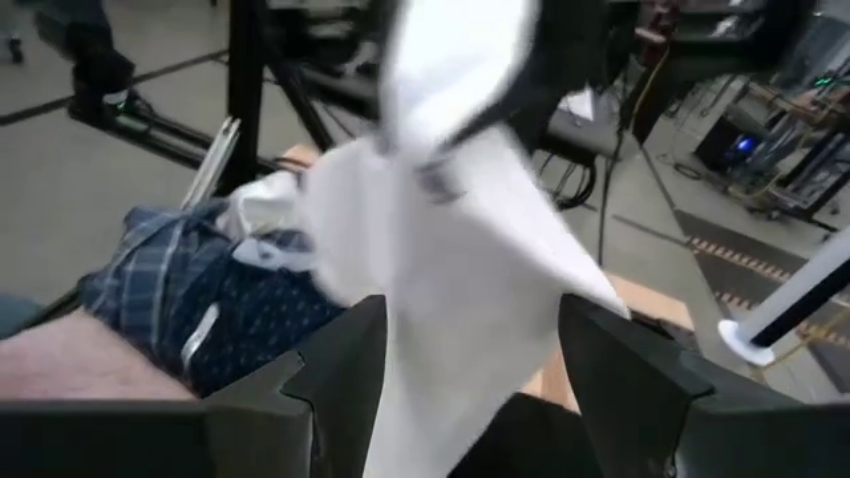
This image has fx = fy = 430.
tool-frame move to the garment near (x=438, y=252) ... left 0.8 centimeters / up 1.9 centimeters / back 0.5 centimeters
